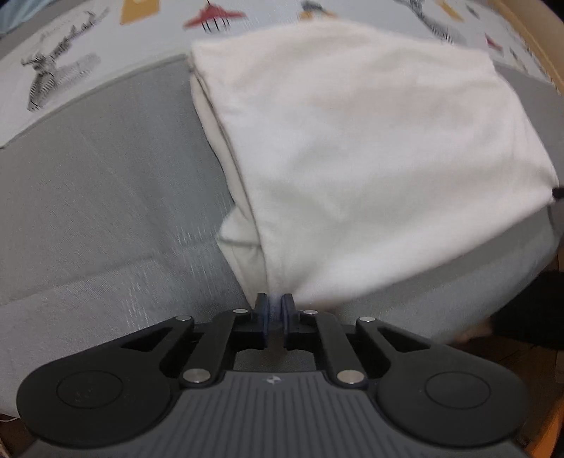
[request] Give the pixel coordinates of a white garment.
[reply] column 352, row 151
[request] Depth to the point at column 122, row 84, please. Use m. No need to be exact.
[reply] 0.21
